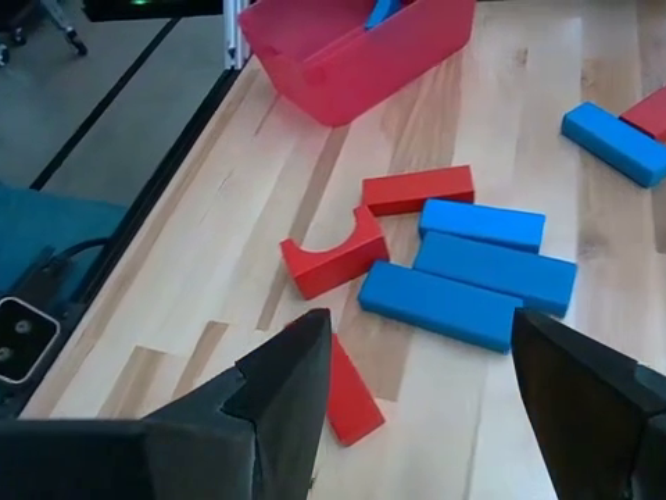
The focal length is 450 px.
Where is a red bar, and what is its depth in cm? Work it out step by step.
Pixel: (396, 195)
Edge pixels: (362, 199), (472, 184)
Apparent span = sqrt((472 - 362)^2 + (199 - 184)^2) = 111 px
True span ≈ 7.4 cm
Depth = focal length * true span / apparent span = 450 * 7.4 / 111 = 30.0 cm
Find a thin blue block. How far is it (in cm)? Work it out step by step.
Pixel: (532, 277)
Edge pixels: (417, 252), (572, 291)
Apparent span = sqrt((572 - 417)^2 + (291 - 252)^2) = 160 px
True span ≈ 9.0 cm
Depth = focal length * true span / apparent span = 450 * 9.0 / 160 = 25.3 cm
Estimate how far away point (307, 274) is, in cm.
26.7
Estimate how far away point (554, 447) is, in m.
0.08
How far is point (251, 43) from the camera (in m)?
0.39
